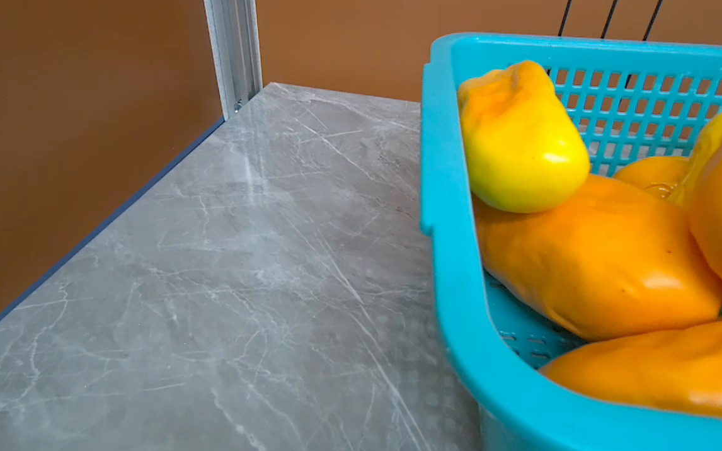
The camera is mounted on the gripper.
The z-distance from the camera to the spot at (432, 129) is 7.1 inches.
Measured from the camera, the spot at (241, 227) is 11.6 inches away.
The real-world distance between the spot at (432, 129) and the spot at (384, 313) is approximately 4.1 inches.
The spot at (142, 106) sits 14.9 inches from the camera.
From the lens, the spot at (17, 214) is about 11.0 inches away.
